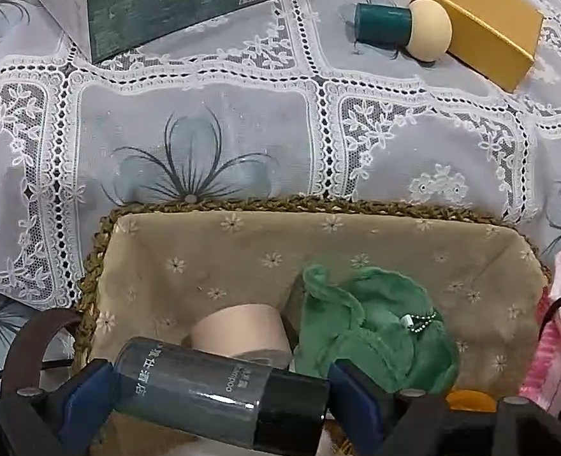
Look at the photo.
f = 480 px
(1) Camera distance of the spot at pixel x=450, y=422, in m? Roughly is fine. Answer in a sentence.
Solution: Along the camera's viewing axis, the spot at pixel x=450, y=422 is 0.09 metres out.
(2) Depth reading at the dark bottle at x=220, y=394, in m? Roughly is fine. Answer in a sentence.
Solution: From the lens, the dark bottle at x=220, y=394 is about 0.13 metres away.
(3) Range to the spot at pixel x=373, y=308, in m? Roughly is fine. Answer in a sentence.
Solution: The spot at pixel x=373, y=308 has a depth from the camera of 0.22 metres.
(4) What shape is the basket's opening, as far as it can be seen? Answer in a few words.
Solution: Roughly rectangular with rounded corners
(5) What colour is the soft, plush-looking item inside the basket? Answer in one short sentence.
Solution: The soft item is green.
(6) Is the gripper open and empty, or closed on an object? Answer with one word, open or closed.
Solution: Closed
(7) Could you estimate how far the lined basket at x=348, y=238 is from the camera, in m? Roughly is fine. Answer in a sentence.
Solution: The distance between the lens and the lined basket at x=348, y=238 is 0.22 metres.
